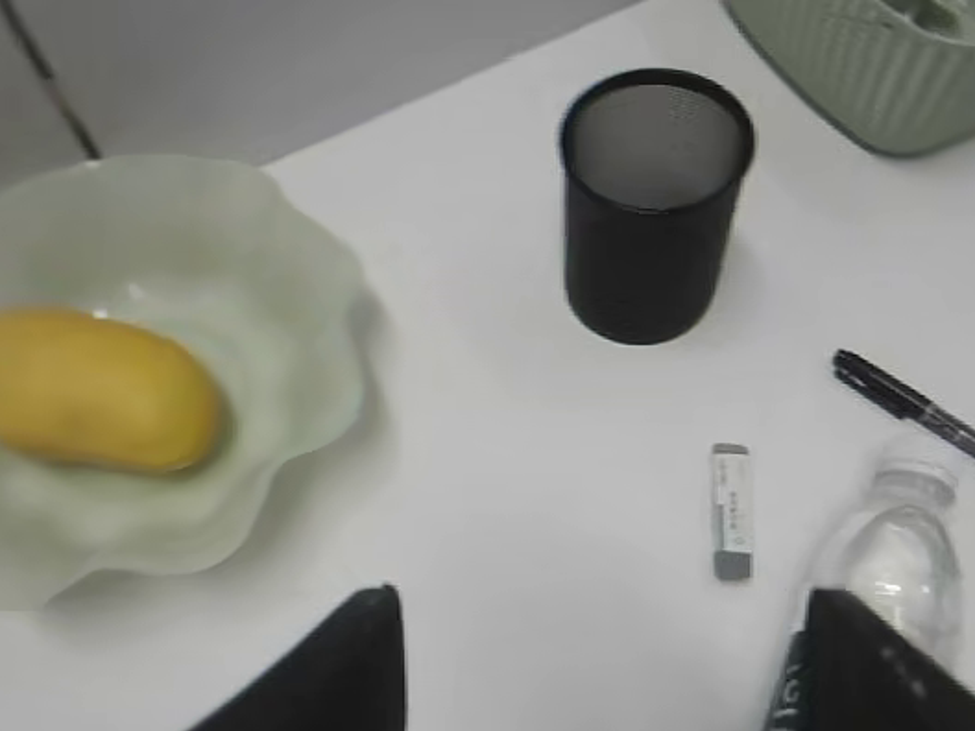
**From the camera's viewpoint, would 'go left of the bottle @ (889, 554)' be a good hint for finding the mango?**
Yes

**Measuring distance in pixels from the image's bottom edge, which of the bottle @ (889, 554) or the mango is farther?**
The mango

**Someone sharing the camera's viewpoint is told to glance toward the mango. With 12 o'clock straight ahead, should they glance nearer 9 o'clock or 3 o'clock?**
9 o'clock

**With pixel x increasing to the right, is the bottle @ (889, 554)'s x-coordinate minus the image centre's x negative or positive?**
Positive

